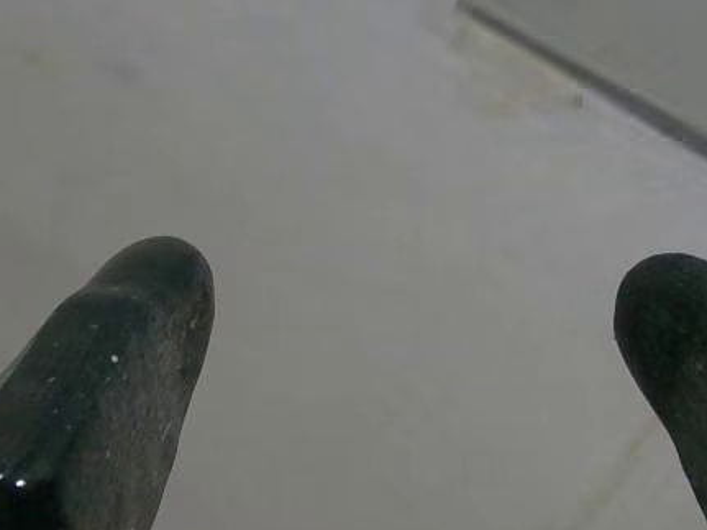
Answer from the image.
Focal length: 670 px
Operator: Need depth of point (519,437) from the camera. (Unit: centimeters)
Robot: 51.6 centimeters
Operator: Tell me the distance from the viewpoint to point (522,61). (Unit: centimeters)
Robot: 39.0 centimeters
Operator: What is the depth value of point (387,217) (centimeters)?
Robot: 46.6 centimeters
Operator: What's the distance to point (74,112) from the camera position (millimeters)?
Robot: 509 millimeters
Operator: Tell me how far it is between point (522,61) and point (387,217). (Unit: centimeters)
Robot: 13.9 centimeters
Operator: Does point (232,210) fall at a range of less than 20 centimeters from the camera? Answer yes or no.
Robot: no
